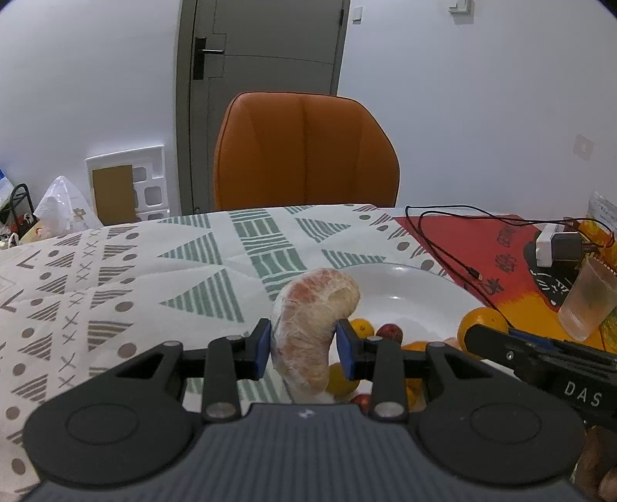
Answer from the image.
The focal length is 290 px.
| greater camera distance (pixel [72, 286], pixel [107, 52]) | pixel [107, 52] |
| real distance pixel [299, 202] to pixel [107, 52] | 132.4 centimeters |
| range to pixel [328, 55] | 130.3 centimeters |
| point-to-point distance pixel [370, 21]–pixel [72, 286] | 154.2 centimeters |
